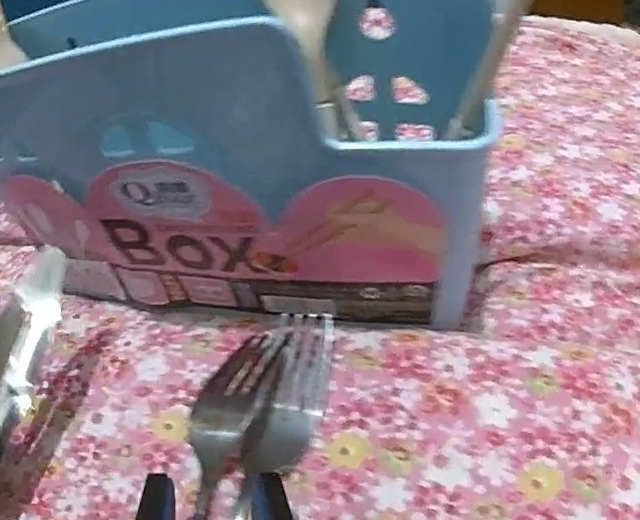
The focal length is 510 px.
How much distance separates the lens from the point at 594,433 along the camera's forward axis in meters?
0.14

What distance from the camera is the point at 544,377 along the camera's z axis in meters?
0.15

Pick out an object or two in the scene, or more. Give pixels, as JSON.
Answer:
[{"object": "chopstick", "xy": [521, 3]}]

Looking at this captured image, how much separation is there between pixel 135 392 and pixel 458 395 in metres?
0.11

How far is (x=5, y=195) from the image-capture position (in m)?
0.17

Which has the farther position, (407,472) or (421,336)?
(421,336)

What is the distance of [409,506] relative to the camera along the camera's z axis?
0.430 feet

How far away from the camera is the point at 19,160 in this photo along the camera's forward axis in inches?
6.06

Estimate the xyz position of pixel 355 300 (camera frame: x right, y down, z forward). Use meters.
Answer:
(0.012, 0.014, 0.175)

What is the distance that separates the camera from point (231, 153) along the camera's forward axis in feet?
0.44

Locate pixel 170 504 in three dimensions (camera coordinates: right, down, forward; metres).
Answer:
(-0.031, 0.052, 0.096)

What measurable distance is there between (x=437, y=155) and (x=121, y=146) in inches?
3.45

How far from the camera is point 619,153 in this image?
0.767 ft

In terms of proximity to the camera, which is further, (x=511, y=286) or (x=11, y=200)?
(x=511, y=286)

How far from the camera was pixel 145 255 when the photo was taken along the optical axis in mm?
171

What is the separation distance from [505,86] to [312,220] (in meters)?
0.21

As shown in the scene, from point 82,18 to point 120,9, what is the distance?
1.7cm

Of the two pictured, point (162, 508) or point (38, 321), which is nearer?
point (162, 508)
